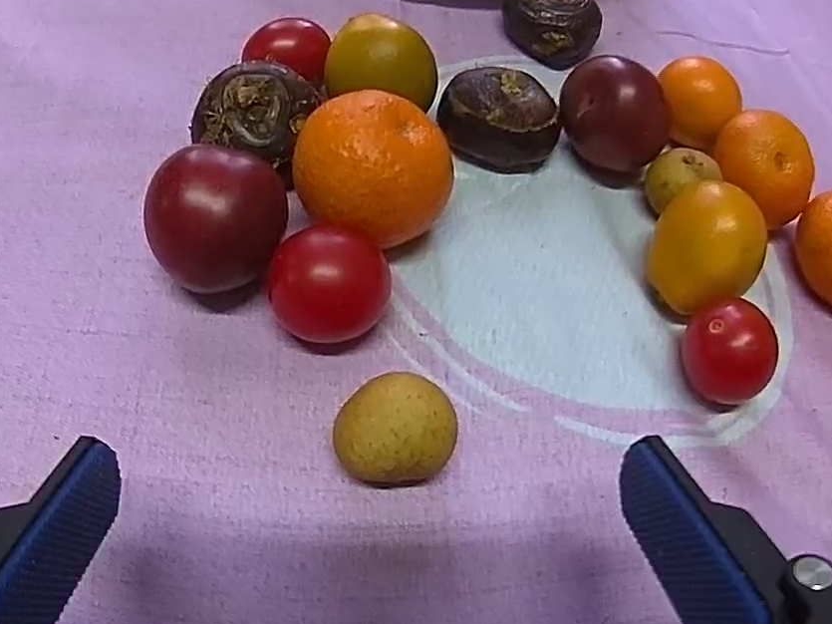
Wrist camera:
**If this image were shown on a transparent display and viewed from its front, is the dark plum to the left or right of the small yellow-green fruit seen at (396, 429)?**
left

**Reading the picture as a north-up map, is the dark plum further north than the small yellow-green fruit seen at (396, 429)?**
yes

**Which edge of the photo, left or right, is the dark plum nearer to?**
left

